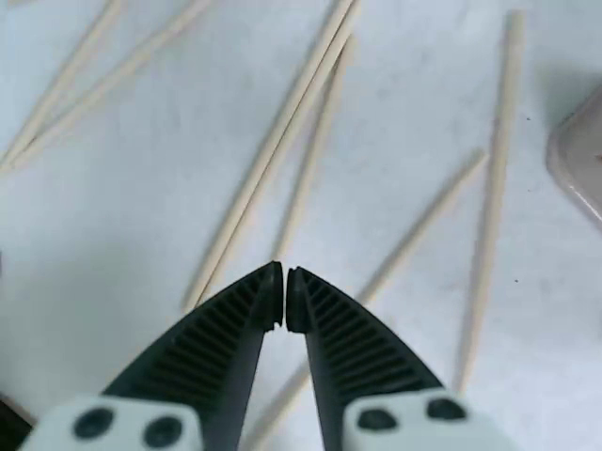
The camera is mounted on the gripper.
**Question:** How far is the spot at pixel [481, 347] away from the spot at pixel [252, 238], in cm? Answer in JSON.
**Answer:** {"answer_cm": 12.6}

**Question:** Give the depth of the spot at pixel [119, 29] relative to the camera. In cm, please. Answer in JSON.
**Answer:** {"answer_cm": 20.0}

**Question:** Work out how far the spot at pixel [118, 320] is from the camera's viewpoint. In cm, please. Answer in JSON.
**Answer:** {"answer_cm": 20.0}

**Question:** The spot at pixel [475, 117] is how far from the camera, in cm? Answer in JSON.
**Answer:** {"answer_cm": 21.2}

